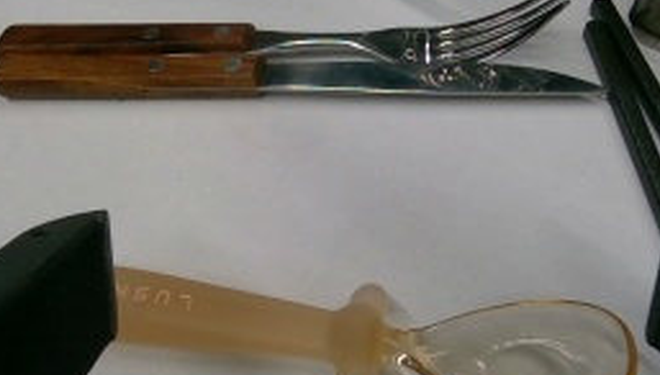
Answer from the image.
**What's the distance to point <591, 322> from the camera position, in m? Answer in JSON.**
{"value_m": 0.128}

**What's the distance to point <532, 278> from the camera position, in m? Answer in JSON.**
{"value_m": 0.137}

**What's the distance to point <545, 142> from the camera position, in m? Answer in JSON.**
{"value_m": 0.163}

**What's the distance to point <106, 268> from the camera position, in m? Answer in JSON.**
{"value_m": 0.084}

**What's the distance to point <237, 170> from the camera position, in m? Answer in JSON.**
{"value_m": 0.167}

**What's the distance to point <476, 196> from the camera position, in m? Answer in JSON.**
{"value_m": 0.153}

